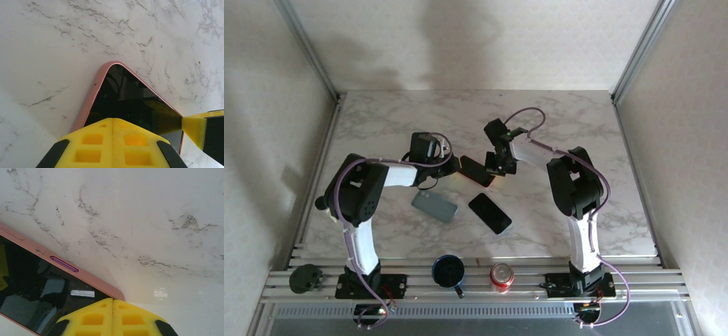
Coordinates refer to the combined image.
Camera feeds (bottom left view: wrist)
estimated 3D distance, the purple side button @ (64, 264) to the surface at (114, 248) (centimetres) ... 3.4
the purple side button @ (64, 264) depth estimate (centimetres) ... 8.9
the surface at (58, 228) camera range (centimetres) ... 8.7
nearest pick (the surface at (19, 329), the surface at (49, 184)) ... surface at (49, 184)
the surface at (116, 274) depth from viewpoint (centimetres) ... 9.0
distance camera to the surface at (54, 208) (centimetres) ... 8.3
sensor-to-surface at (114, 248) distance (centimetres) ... 8.4
